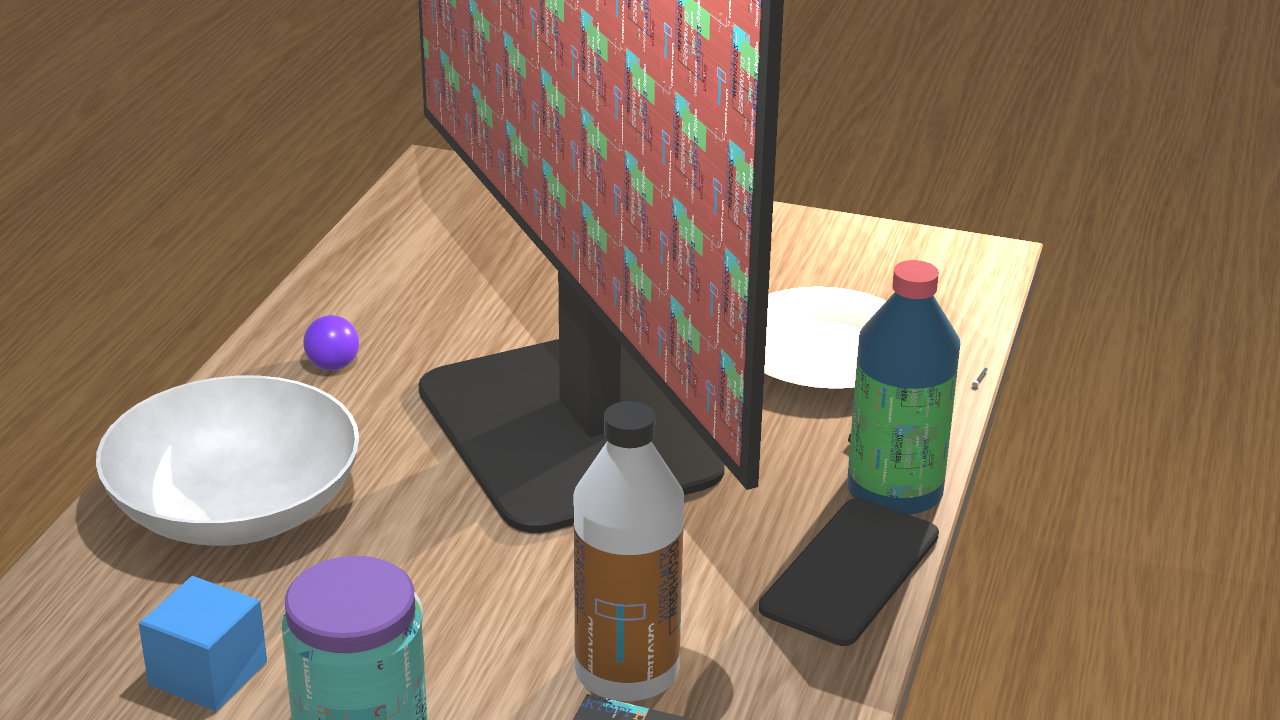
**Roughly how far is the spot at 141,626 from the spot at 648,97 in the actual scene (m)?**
Approximately 0.45 meters.

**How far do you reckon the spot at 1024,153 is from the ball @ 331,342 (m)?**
Approximately 2.69 meters.

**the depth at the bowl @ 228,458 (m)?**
Approximately 1.45 meters.

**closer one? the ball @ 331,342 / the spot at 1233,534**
The ball @ 331,342.

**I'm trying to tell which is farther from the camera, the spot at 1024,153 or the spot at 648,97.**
The spot at 1024,153.

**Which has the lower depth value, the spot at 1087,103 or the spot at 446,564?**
The spot at 446,564.

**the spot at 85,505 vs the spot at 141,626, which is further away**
The spot at 85,505.

